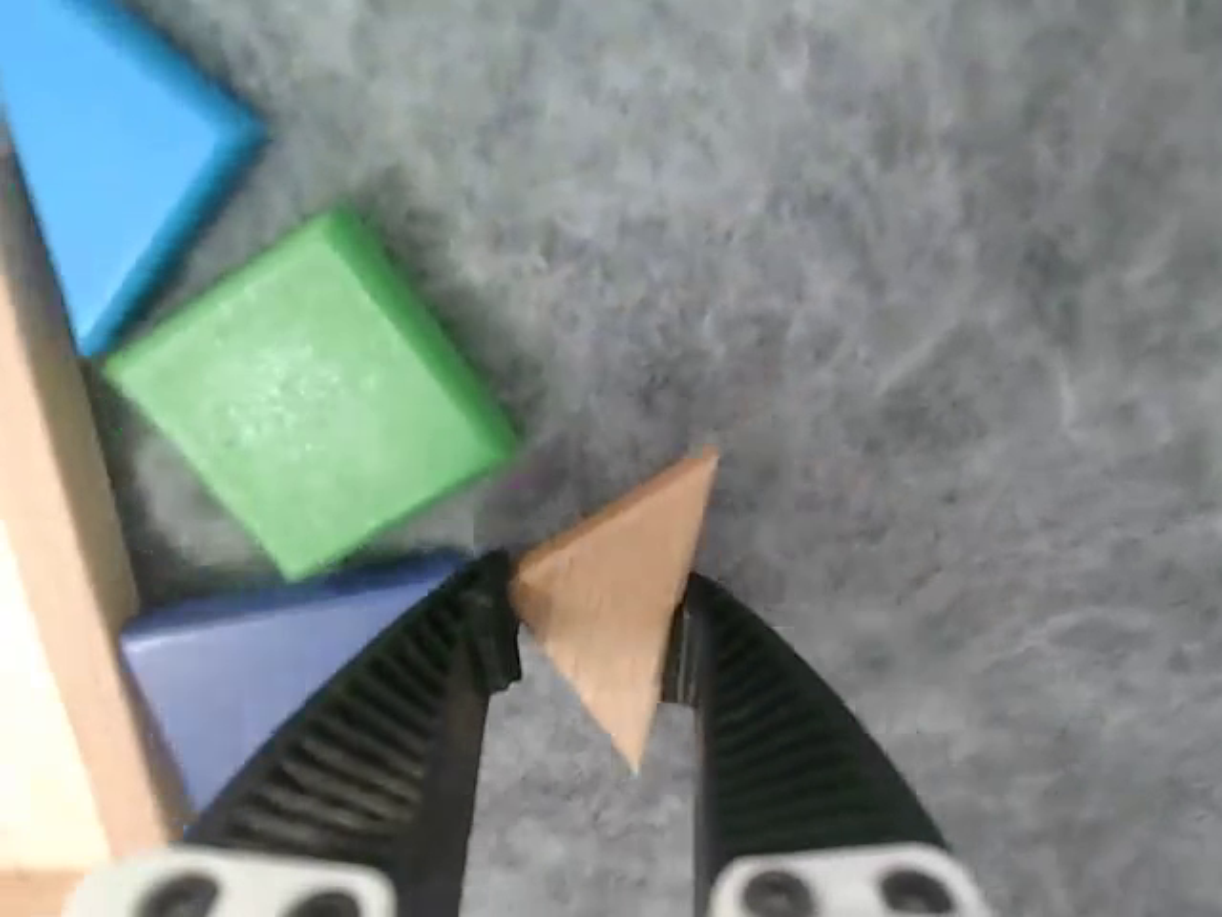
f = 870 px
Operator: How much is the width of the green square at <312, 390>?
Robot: approx. 3.6 cm
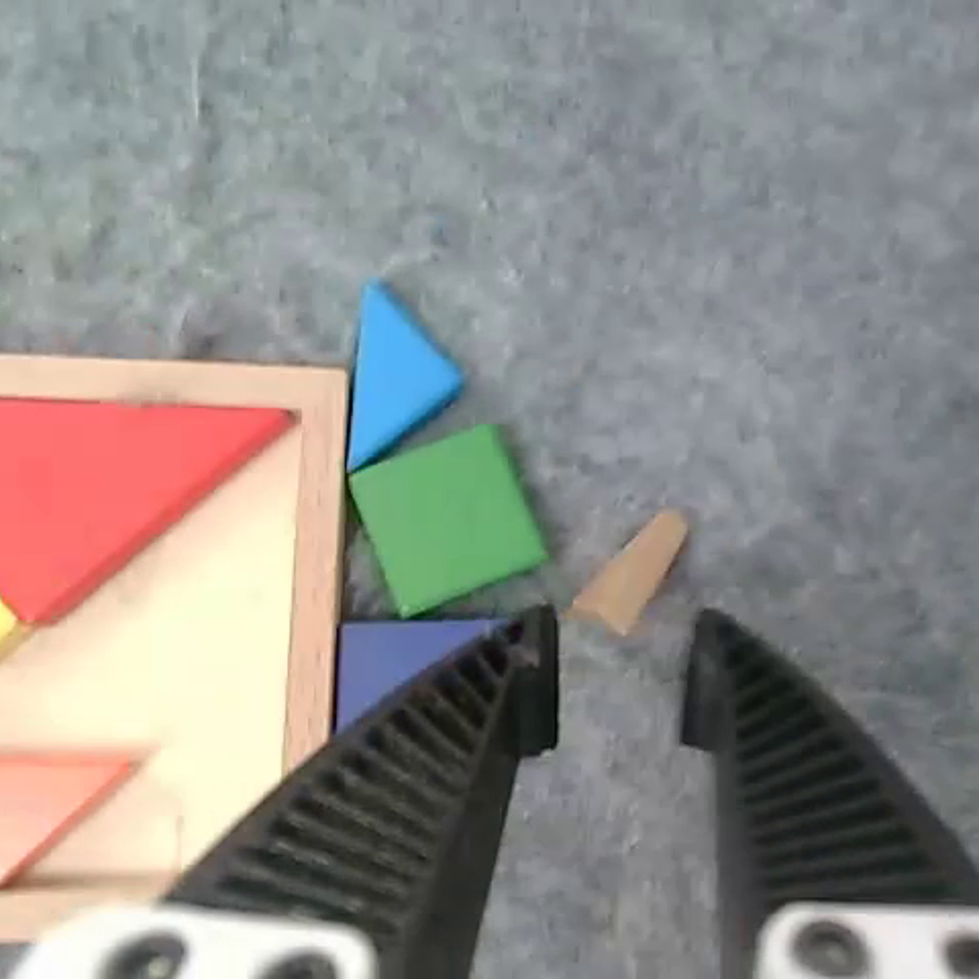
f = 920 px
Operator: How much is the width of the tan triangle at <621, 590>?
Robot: approx. 1.3 cm
